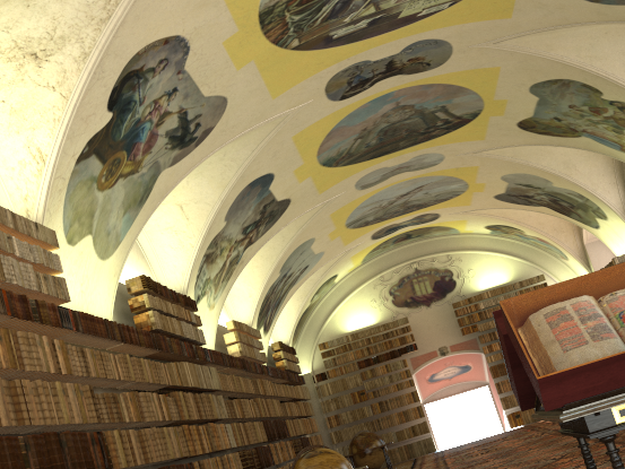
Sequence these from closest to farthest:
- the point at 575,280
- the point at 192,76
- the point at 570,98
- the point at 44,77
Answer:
the point at 575,280, the point at 44,77, the point at 192,76, the point at 570,98

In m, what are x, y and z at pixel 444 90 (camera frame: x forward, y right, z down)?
(20.54, 2.68, -2.92)

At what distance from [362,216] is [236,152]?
11582mm

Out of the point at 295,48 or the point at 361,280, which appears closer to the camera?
the point at 295,48

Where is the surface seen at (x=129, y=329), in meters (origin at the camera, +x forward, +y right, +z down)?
(14.30, -2.64, 1.37)

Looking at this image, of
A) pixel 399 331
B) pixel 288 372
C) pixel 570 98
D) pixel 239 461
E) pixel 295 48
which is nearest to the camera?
pixel 295 48

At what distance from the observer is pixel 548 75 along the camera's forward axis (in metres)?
19.7

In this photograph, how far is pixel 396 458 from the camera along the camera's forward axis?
3512 centimetres

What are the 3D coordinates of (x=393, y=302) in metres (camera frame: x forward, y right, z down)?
(37.33, 3.00, 2.51)

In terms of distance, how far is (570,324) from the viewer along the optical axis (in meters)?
6.28

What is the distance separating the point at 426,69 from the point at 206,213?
5.05m

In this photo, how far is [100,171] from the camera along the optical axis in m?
13.7

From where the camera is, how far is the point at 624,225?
90.9 ft

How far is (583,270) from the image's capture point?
3550 centimetres

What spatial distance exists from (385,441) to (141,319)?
21210 millimetres

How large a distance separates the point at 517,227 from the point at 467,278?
308 cm

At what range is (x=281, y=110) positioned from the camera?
1795 centimetres

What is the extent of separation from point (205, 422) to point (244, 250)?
593 centimetres

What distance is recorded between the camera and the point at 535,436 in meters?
26.1

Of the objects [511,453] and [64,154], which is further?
[511,453]

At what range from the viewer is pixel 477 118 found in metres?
22.7

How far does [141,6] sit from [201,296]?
34.8 ft

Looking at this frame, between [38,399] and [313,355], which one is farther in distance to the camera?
[313,355]
